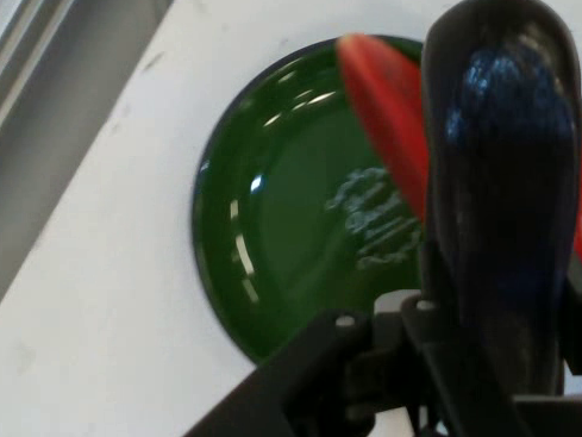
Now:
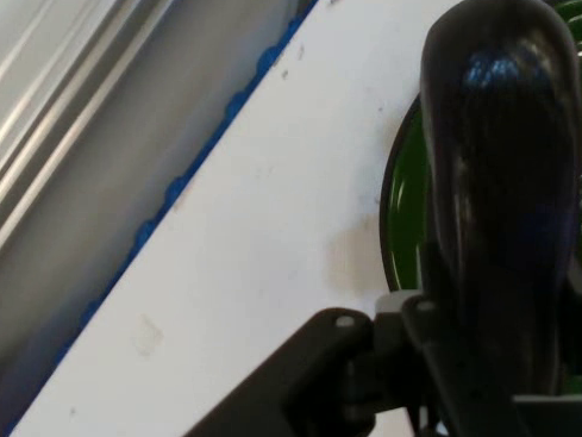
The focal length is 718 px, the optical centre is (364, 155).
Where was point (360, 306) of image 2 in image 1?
[188, 312]
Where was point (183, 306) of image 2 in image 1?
[47, 334]
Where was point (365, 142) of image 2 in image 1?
[183, 178]
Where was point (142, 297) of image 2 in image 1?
[12, 331]
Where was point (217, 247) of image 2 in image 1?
[70, 280]
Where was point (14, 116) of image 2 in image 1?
out of view
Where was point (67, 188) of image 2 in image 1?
out of view
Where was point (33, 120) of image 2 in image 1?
out of view
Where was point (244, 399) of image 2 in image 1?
on the gripper
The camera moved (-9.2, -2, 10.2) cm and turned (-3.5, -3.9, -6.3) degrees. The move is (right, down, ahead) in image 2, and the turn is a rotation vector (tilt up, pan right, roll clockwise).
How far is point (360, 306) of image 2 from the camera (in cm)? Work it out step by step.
In image 1: (188, 312)
Lens distortion: small
Without the rotation = (188, 312) rotated by (3.5, 3.9, 6.3) degrees = (227, 248)
Parallax in x = 227 - 360 = -133 px
Pixels from centre = 227 - 364 = -137 px
Depth = (focal length * move right - pixels from centre * move ahead) / parallax = (718 * (-9.2) - (-137) * 10.2) / (-133) = (-6605.6 - (-1397.4)) / (-133) = -5208.2 / (-133) = 39.2 cm
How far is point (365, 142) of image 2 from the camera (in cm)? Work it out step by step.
In image 1: (183, 178)
Lens distortion: small
Without the rotation = (183, 178) rotated by (3.5, 3.9, 6.3) degrees = (235, 117)
Parallax in x = 235 - 365 = -130 px
Pixels from centre = 235 - 364 = -129 px
Depth = (focal length * move right - pixels from centre * move ahead) / parallax = (718 * (-9.2) - (-129) * 10.2) / (-130) = (-6605.6 - (-1315.8)) / (-130) = -5289.8 / (-130) = 40.7 cm
